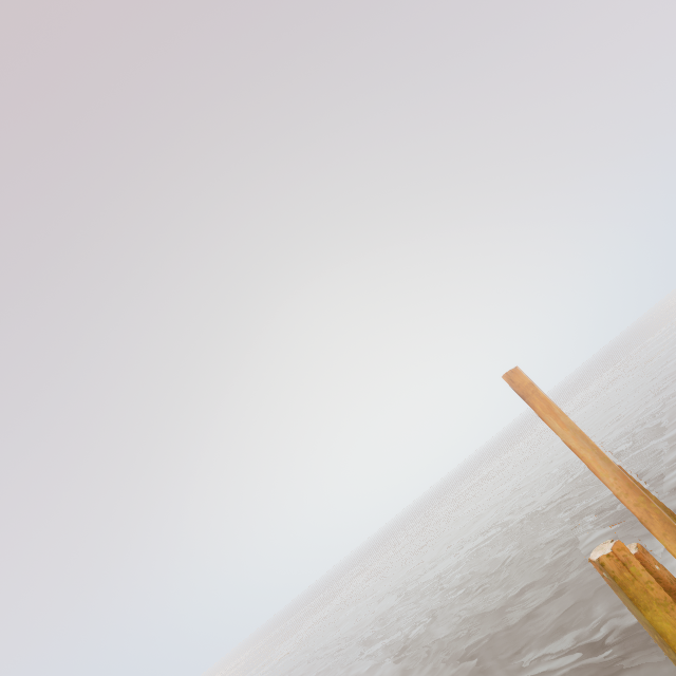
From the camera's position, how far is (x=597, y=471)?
4906 millimetres

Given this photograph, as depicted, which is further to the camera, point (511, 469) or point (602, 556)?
point (511, 469)

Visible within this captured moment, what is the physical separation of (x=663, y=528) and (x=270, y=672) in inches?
2471

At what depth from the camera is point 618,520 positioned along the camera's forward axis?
14.2 metres

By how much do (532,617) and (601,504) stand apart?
772 centimetres

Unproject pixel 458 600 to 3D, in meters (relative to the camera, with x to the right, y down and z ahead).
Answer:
(6.90, 14.99, 19.30)

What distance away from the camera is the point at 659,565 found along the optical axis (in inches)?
201

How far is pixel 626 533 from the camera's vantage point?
12.8 m

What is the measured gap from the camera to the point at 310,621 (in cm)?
7050

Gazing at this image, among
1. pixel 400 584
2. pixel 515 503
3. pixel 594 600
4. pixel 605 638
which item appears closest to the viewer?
pixel 605 638

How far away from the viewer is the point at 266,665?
56.9m

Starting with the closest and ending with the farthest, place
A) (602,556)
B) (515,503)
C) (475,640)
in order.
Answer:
(602,556)
(475,640)
(515,503)

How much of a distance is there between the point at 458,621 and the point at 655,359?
49112 mm

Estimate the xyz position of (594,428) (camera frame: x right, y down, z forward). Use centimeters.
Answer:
(2652, 935, 3500)

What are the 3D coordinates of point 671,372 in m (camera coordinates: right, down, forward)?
(31.64, 3.26, 32.09)

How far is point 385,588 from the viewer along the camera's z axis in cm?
4025

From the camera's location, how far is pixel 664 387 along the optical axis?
1133 inches

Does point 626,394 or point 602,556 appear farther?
point 626,394

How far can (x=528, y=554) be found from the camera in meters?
18.0

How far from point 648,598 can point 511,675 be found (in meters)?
9.92

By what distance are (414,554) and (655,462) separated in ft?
132

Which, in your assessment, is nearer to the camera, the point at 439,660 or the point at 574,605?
the point at 574,605

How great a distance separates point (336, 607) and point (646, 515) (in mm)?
69867
